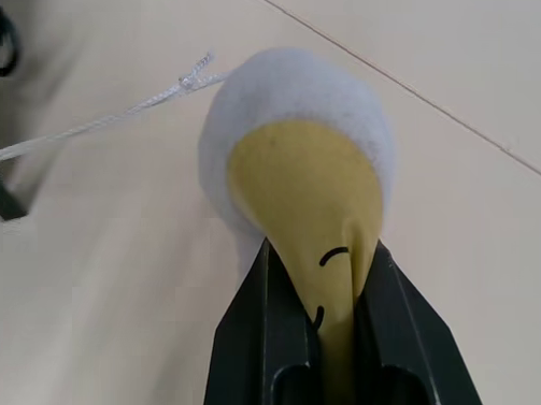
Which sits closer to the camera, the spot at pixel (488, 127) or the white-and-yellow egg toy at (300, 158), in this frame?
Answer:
the white-and-yellow egg toy at (300, 158)
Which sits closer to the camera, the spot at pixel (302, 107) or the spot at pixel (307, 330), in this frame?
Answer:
the spot at pixel (307, 330)
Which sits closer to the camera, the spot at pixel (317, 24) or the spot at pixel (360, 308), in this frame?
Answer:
the spot at pixel (360, 308)
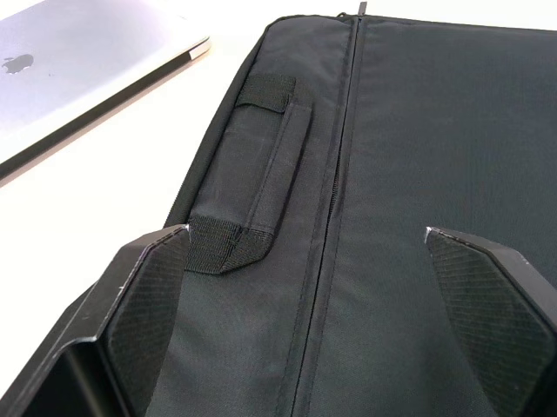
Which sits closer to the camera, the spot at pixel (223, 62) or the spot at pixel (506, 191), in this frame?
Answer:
the spot at pixel (506, 191)
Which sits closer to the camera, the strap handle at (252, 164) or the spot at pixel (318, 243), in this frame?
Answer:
the spot at pixel (318, 243)
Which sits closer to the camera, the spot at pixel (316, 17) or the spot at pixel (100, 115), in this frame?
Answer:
the spot at pixel (100, 115)
